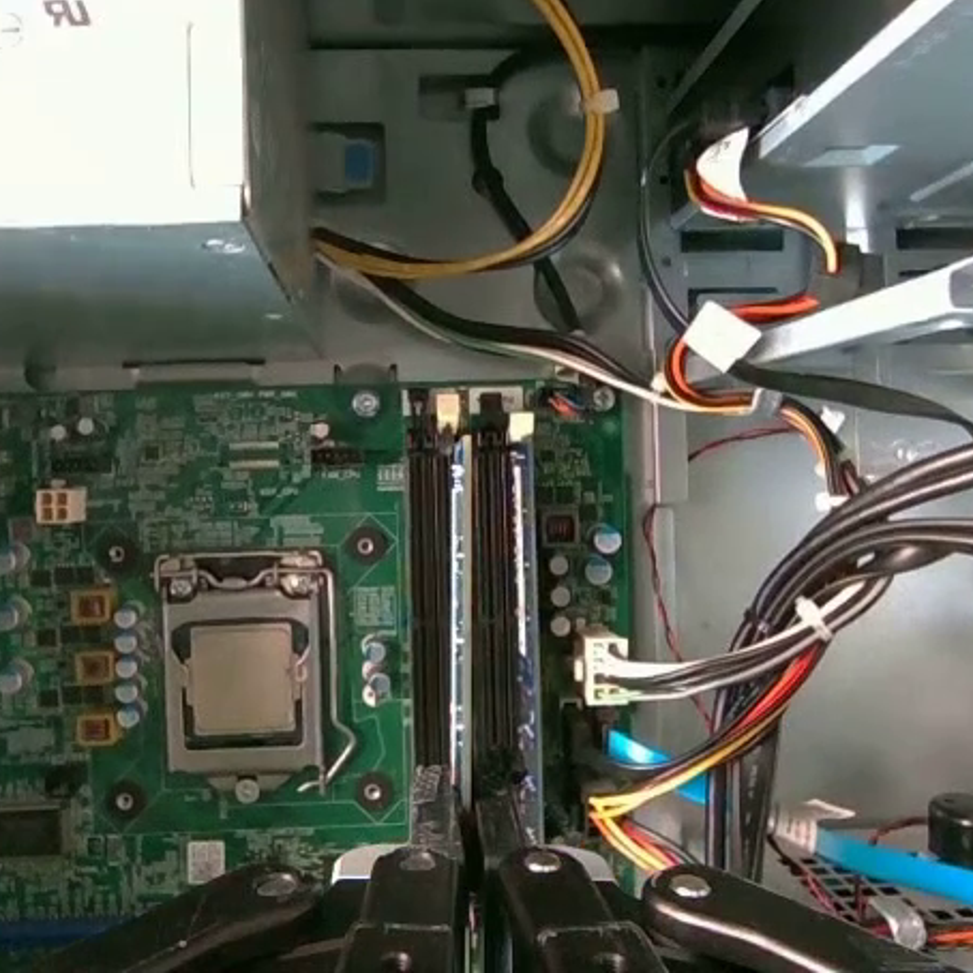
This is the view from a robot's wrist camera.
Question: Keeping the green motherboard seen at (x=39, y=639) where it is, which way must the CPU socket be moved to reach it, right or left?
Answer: left

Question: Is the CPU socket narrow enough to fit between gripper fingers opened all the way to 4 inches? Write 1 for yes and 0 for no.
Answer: 1

